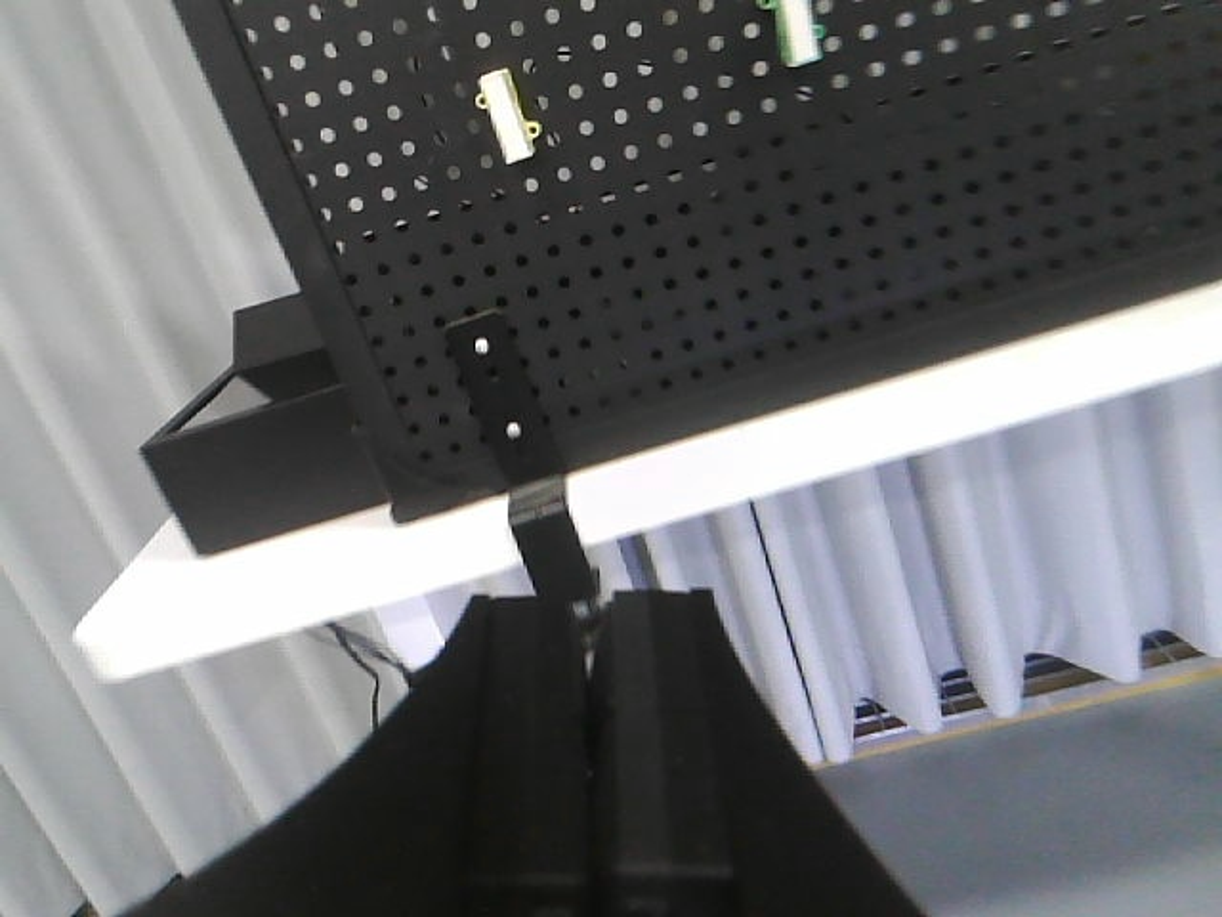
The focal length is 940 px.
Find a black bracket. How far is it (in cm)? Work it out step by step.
Pixel: (485, 354)
Opposite edges: (501, 469), (558, 449)
Apparent size = √((558 - 501)² + (469 - 449)²) = 60 px
Actual size ≈ 3.1 cm
Distance = focal length · actual size / apparent size = 940 · 3.1 / 60 = 48.6 cm
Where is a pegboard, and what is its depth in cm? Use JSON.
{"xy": [732, 237], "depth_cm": 43.2}
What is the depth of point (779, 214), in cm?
42.9
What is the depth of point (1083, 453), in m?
1.179
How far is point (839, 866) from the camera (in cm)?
7.0
